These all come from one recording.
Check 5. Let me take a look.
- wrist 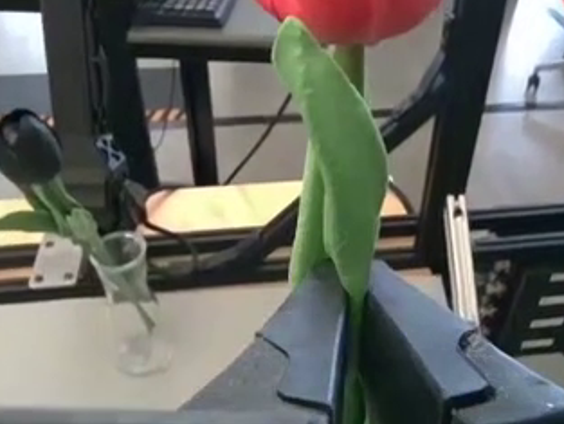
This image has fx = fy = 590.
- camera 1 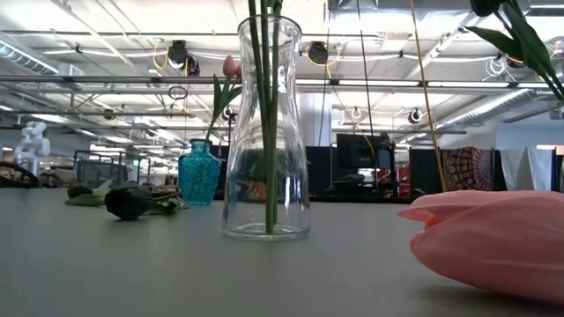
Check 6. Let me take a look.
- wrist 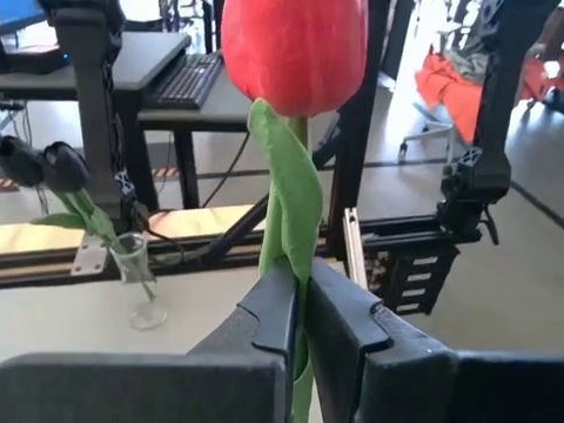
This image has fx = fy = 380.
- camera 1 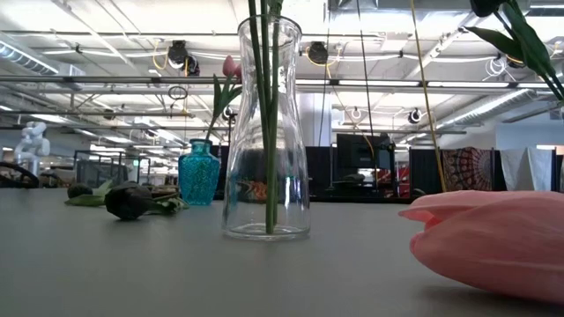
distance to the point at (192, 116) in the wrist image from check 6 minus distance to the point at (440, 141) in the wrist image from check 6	-194.5 cm
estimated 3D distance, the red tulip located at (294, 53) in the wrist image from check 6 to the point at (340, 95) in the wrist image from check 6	1.4 cm
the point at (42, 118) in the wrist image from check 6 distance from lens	300.4 cm
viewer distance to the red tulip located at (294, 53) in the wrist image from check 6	7.9 cm
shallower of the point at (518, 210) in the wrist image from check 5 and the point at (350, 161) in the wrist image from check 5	the point at (350, 161) in the wrist image from check 5
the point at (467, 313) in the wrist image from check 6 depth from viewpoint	161.1 cm
